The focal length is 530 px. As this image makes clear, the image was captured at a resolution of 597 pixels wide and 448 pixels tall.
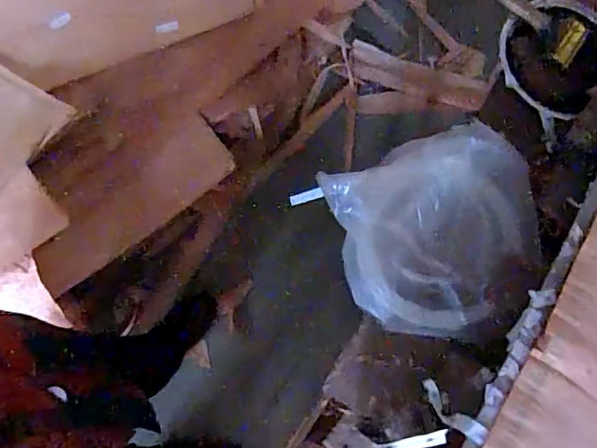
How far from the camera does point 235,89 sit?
1.155 meters

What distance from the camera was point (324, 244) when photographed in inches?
47.78

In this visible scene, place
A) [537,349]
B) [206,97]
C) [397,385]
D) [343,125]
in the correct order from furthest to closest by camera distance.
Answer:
1. [343,125]
2. [206,97]
3. [397,385]
4. [537,349]

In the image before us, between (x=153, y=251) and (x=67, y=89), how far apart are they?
374 mm

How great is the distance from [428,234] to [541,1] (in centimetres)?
36.7

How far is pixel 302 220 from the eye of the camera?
1207mm

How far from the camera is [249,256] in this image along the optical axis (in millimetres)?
1233

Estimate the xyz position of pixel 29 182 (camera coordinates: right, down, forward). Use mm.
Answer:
(-399, -62, 811)

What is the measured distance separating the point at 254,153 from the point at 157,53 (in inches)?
12.16

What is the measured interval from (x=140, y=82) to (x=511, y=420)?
0.870m

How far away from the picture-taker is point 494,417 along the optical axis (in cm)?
42.3

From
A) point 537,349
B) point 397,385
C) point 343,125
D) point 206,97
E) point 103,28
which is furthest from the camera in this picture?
point 343,125

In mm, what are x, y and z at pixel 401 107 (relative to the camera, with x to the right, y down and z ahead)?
(291, -326, 1463)

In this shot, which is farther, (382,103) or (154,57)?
(382,103)

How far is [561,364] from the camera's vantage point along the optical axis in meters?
0.430

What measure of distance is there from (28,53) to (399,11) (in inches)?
40.59

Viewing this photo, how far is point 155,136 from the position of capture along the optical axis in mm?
1062

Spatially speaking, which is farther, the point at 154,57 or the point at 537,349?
the point at 154,57

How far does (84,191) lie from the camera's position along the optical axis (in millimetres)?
936

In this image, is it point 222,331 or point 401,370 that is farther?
point 222,331

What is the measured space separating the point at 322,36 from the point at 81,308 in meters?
0.838

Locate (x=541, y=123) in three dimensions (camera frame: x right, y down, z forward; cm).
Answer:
(31.0, -12.9, 65.3)

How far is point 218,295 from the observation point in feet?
3.921
